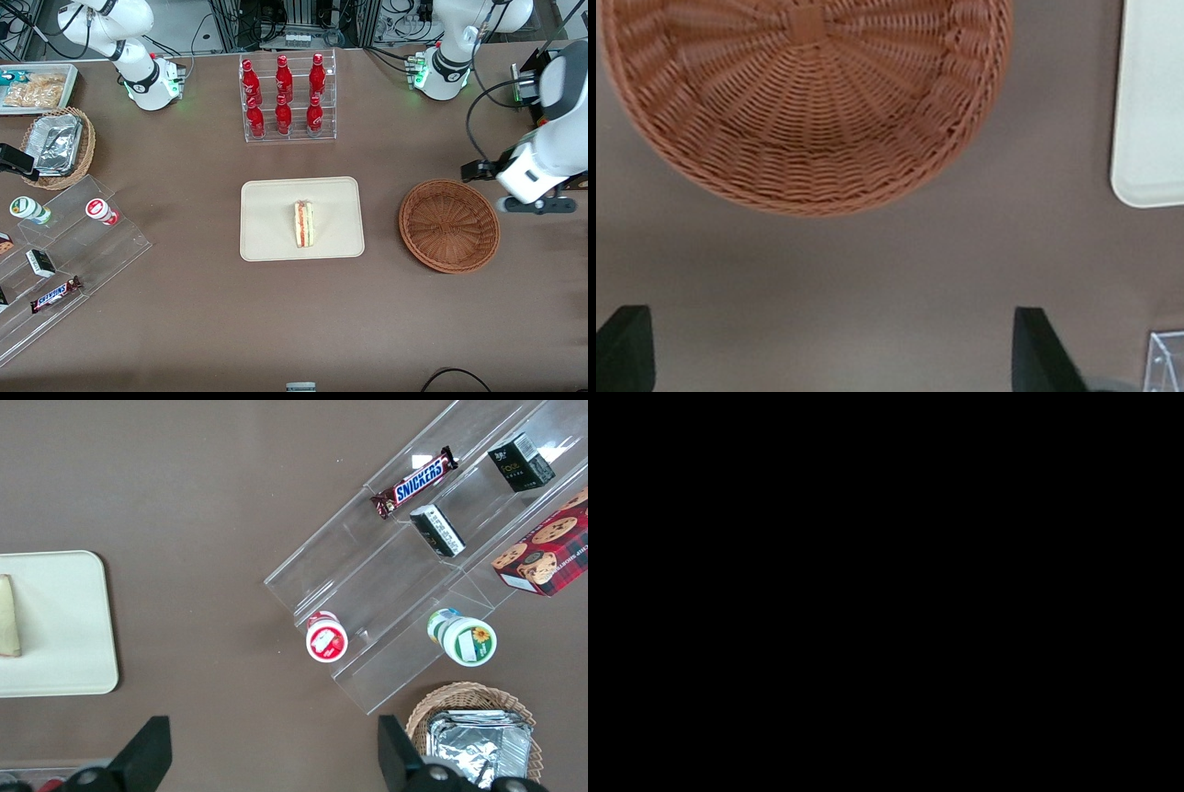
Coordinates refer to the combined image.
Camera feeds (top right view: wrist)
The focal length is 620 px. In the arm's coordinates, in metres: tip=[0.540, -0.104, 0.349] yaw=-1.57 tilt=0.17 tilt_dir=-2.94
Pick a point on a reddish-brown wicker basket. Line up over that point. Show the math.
Reddish-brown wicker basket: pixel (805, 5)
Where the gripper would land: (849, 44)
Offset right in the picture ≈ -0.033 m
Offset up in the picture ≈ 0.031 m
Picture right, in the arm's axes = (cos(yaw), sin(yaw)) = (cos(-1.57), sin(-1.57)) = (0.001, -1.000)
Picture up, in the arm's axes = (-sin(yaw), cos(yaw)) = (1.000, 0.001)
Move = offset right × picture right + offset up × picture up = -0.033 × (0.001, -1.000) + 0.031 × (1.000, 0.001) = (0.031, 0.033) m
Target = tip + move = (0.540, -0.104) + (0.031, 0.033) = (0.571, -0.071) m
Length of the move = √(0.031² + 0.033²) = 0.045 m
Lined up to begin with (within 0.02 m)? 0.045 ≥ 0.02, so no
